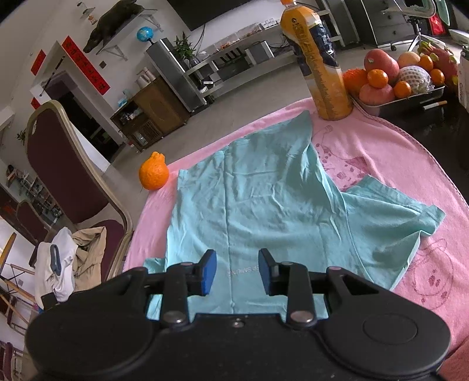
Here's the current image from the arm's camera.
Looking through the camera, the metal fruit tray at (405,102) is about 12 inches away.
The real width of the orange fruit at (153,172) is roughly 4 inches.
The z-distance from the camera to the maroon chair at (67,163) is 21 inches.
